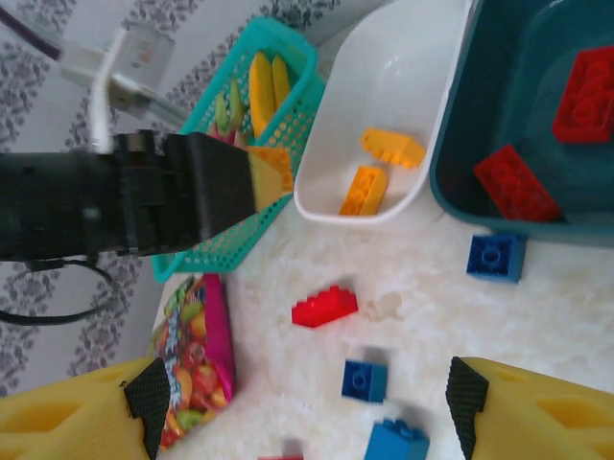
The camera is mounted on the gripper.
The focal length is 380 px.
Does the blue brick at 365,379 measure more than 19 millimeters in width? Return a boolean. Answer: true
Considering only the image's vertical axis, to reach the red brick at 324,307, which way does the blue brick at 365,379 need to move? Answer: up
